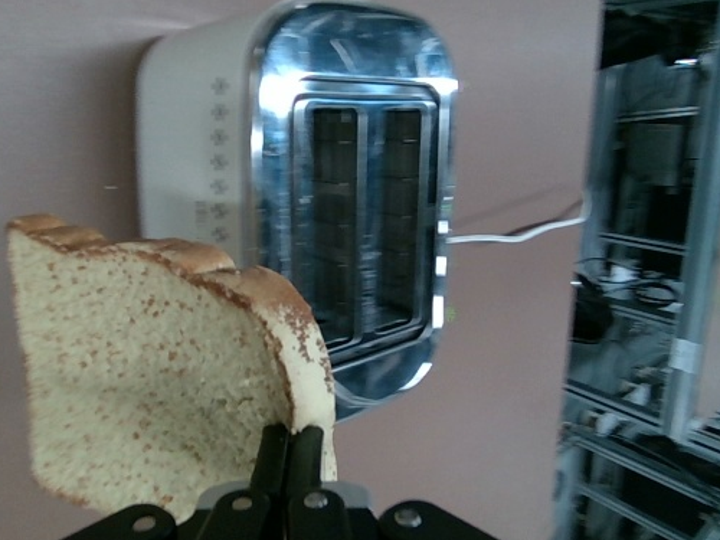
What's the camera's distance to the toaster at [347, 208], in cm? Number only.
32.1

Please determine how far apart the bread at [153, 367] and the toaster at [347, 208] are. Use cm. Number only.
17.2

How far is the spot at pixel [56, 455] away from the spot at pixel [258, 389], in cm? Number only.
9.8

